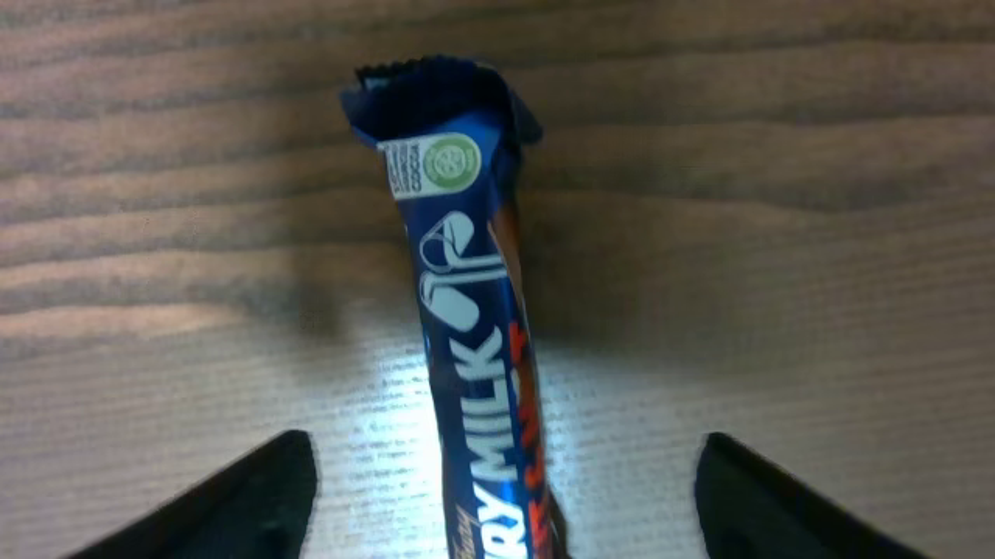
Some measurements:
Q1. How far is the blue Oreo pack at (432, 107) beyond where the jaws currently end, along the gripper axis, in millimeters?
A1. Roughly 21 millimeters.

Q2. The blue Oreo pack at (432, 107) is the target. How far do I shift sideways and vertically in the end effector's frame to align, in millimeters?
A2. It's 11 millimeters to the left and 61 millimeters up.

